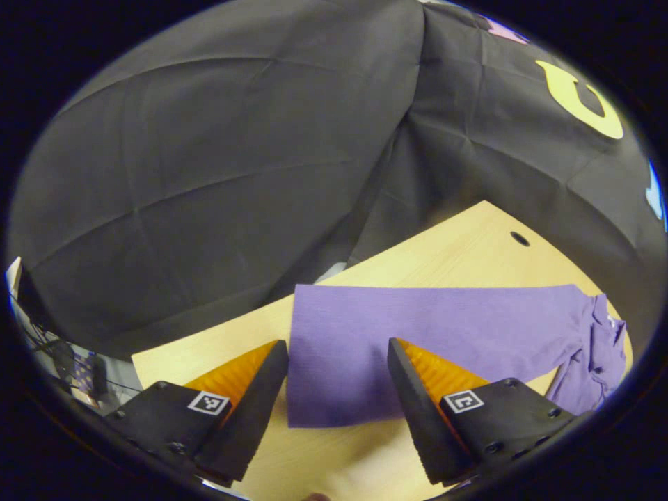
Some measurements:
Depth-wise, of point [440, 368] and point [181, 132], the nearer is point [440, 368].
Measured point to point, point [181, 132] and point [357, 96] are 0.55 m apart.
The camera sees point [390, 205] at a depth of 0.98 m.
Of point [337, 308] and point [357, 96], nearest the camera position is point [337, 308].
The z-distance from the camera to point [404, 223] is 0.96 m.
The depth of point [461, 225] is 0.38 m.
